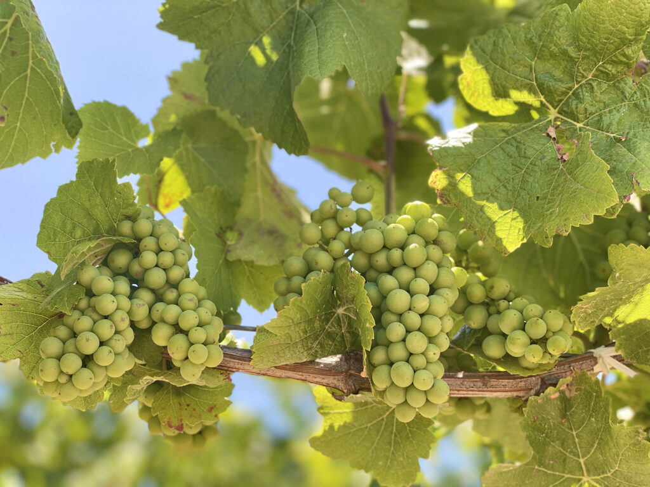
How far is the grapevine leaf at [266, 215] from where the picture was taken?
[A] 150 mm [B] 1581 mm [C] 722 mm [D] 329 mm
C

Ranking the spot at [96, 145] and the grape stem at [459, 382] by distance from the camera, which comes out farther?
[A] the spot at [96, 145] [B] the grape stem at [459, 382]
A

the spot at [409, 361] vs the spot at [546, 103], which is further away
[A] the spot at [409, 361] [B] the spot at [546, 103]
B

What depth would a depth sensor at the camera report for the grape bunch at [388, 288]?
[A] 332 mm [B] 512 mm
B

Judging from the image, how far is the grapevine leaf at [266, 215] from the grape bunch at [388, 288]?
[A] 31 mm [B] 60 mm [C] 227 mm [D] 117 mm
C

